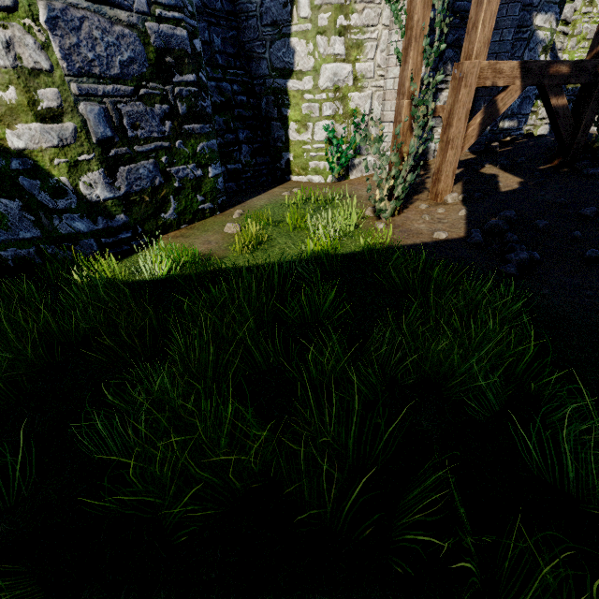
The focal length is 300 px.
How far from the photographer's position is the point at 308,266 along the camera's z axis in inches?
179

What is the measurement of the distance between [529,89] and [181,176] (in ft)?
35.6

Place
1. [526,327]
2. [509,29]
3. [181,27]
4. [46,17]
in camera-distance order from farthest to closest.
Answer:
1. [509,29]
2. [181,27]
3. [46,17]
4. [526,327]

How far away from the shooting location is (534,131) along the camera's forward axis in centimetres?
1210

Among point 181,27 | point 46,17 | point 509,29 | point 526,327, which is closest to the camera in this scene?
point 526,327

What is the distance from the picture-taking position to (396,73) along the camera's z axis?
25.5 feet

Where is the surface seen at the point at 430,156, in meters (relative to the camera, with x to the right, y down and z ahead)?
(4.11, -4.49, 9.43)

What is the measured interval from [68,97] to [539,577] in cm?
645

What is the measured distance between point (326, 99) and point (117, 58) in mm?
5463

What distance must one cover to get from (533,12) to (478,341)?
36.9 feet

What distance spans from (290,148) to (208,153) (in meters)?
3.87

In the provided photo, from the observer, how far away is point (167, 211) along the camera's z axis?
5.80 m

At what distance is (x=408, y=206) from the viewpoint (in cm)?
682

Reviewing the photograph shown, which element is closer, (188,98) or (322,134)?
(188,98)

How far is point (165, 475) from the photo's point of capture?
5.97ft

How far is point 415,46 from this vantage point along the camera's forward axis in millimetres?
4918

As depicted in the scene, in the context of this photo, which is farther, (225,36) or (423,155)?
(423,155)

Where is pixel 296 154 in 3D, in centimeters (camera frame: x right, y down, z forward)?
(-10, -452, 936)

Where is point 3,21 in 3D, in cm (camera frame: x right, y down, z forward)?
(-350, -329, 354)

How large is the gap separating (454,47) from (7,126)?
1032 cm

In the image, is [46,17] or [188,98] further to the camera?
[188,98]

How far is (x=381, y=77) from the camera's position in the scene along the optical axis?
8.21 metres

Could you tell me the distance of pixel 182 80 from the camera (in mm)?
5383
